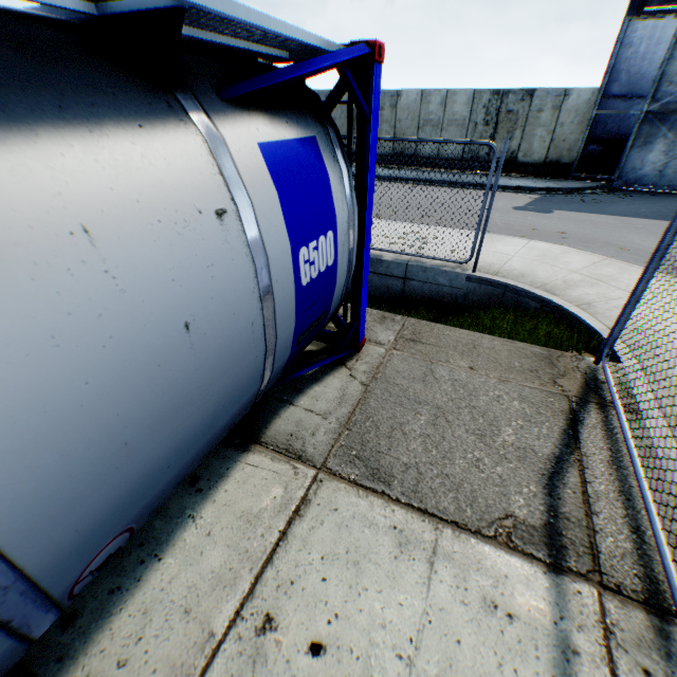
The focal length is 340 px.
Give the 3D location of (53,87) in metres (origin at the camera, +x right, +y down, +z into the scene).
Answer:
(-1.04, -0.91, 1.23)

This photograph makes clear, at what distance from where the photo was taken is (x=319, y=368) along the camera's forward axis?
13.3 ft

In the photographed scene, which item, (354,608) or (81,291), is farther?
(354,608)

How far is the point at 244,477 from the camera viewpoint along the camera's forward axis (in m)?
2.85

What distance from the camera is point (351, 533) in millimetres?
2479

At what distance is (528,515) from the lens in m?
2.60

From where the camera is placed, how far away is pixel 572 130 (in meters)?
14.8

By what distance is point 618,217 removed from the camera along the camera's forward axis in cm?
1090

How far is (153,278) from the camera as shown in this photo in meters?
1.43

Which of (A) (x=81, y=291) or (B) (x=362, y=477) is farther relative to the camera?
(B) (x=362, y=477)

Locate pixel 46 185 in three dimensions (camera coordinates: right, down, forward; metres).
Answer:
(-0.97, -0.51, 1.12)

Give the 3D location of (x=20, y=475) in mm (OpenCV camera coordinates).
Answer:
(-1038, 447, 1105)

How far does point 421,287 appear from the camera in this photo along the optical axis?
22.9ft

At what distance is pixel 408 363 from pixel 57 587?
3496 mm

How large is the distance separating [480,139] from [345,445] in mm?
18271

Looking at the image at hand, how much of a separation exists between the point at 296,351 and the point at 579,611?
8.63 feet

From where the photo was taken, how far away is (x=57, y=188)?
1.15 metres

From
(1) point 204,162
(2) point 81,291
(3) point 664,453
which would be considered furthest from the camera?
(3) point 664,453

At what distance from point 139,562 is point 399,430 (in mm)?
2273

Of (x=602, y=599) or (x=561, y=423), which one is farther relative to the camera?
(x=561, y=423)

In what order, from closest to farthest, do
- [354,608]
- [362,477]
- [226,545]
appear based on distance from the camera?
1. [354,608]
2. [226,545]
3. [362,477]

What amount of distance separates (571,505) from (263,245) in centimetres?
303

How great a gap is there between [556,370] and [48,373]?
4.65m
